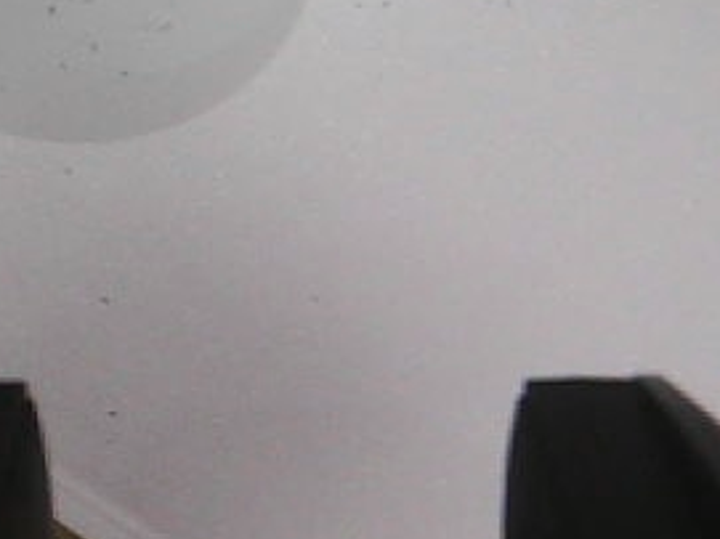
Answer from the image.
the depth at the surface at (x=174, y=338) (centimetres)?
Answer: 33.3 centimetres.
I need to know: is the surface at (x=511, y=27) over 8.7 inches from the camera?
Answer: Yes.
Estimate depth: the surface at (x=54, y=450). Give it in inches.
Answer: 12.6 inches.
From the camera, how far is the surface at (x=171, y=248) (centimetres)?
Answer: 34.0 centimetres.
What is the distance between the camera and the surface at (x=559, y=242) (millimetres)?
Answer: 358 millimetres.
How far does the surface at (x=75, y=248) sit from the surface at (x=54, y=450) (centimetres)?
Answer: 5.1 centimetres.
